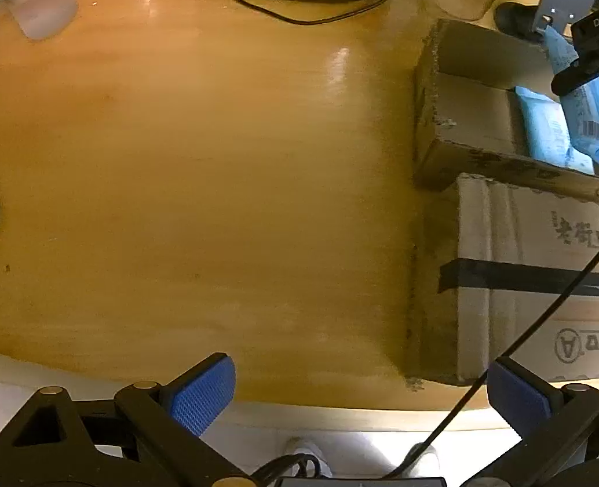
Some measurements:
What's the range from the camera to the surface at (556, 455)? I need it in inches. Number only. 2.4
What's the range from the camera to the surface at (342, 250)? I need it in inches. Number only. 13.0
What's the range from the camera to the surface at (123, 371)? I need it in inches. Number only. 11.7
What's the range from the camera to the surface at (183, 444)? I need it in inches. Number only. 2.9
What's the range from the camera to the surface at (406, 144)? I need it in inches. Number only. 14.1
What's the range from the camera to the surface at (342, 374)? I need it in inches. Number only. 12.0
